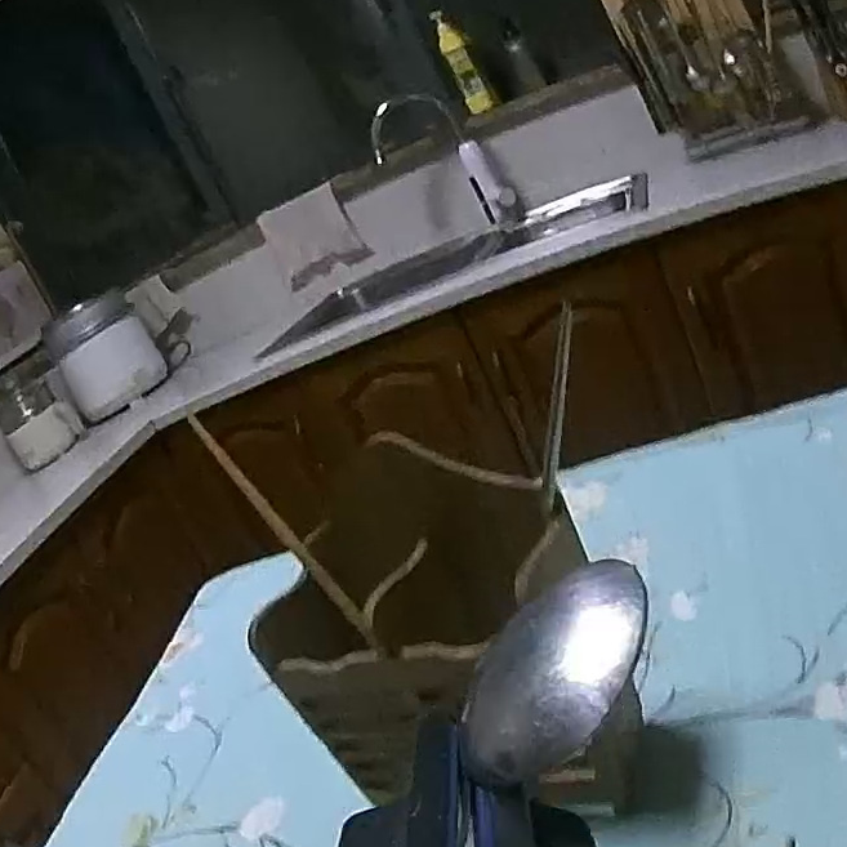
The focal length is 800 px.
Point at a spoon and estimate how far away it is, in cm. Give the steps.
Position in the image: (556, 678)
Edges: (484, 781), (628, 564)
Apparent span = sqrt((628 - 484)^2 + (781 - 564)^2) = 260 px
Real span: about 3.6 cm
Distance = focal length * real span / apparent span = 800 * 3.6 / 260 = 11.1 cm
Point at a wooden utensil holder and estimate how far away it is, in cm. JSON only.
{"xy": [360, 710], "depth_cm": 36.4}
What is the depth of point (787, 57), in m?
1.323
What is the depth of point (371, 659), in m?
0.340
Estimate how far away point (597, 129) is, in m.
1.573
